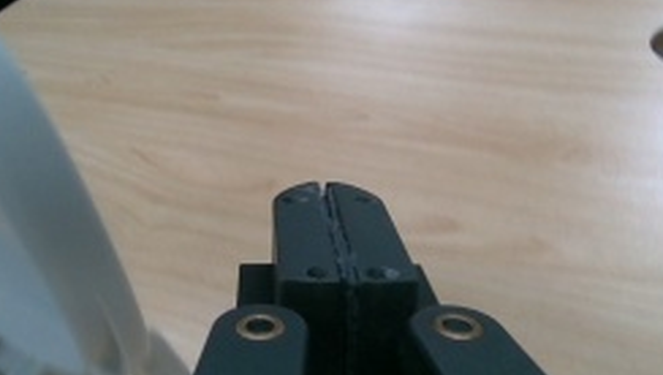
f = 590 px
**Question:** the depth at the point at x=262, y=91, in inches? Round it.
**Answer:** around 14 inches

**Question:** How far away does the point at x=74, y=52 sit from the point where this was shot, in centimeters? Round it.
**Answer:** around 45 centimeters

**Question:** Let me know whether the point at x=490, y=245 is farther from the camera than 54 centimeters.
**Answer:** no

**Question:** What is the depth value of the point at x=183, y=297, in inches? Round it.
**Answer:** around 10 inches

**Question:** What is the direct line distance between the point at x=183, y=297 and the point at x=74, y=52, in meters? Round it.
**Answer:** around 0.29 meters

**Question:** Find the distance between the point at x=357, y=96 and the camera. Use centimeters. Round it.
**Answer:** around 34 centimeters

